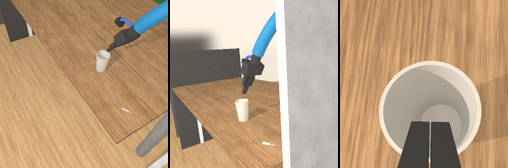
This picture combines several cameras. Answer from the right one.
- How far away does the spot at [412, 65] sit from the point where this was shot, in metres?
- 0.198 m
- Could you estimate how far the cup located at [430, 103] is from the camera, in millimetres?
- 282 mm
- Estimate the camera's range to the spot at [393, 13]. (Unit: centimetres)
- 33.2 cm
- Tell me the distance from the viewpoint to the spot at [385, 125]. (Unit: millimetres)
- 191 mm
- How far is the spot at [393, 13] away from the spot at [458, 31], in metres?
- 0.082 m
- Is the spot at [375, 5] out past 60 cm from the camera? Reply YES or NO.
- NO
